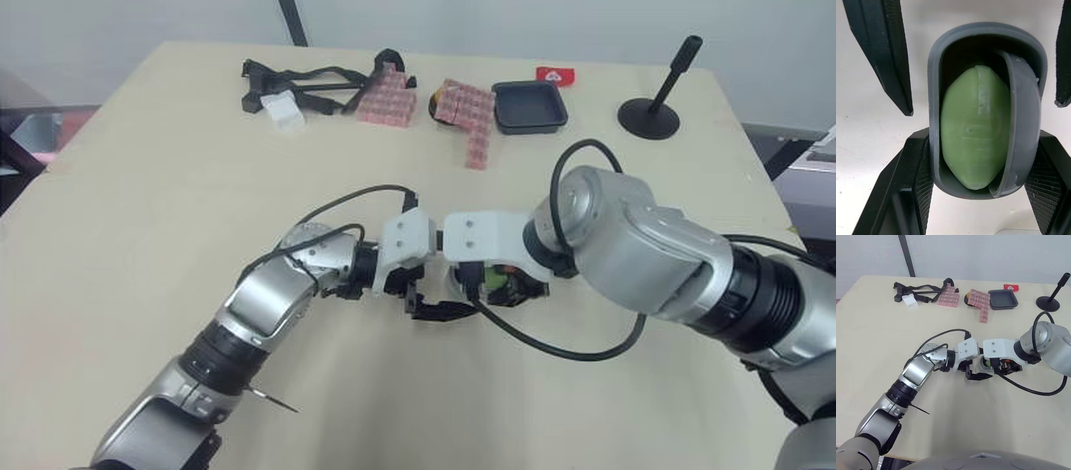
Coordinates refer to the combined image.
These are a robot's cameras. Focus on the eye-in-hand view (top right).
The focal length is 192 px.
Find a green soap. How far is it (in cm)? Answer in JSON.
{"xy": [970, 127], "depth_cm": 6.1}
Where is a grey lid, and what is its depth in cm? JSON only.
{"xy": [1022, 118], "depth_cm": 6.0}
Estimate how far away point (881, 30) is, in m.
0.061
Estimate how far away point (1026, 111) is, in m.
0.061
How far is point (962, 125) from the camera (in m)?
0.062
